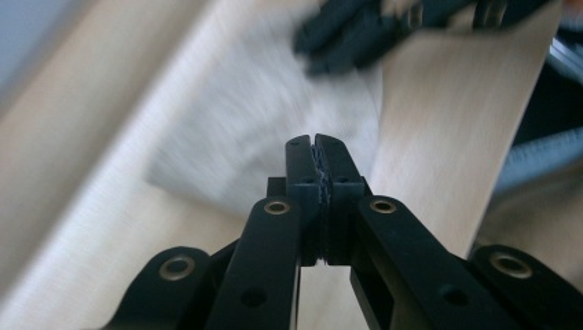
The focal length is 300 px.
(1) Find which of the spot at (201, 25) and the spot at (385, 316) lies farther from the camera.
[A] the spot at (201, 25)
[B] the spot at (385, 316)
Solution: A
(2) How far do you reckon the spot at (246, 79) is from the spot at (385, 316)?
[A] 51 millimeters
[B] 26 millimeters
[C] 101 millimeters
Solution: C
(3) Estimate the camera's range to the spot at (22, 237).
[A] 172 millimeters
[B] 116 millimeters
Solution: B
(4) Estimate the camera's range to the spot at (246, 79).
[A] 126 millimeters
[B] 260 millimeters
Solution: A
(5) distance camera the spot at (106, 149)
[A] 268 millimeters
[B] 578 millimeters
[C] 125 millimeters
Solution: C
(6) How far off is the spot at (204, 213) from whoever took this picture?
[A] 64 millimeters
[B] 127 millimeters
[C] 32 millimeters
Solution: B
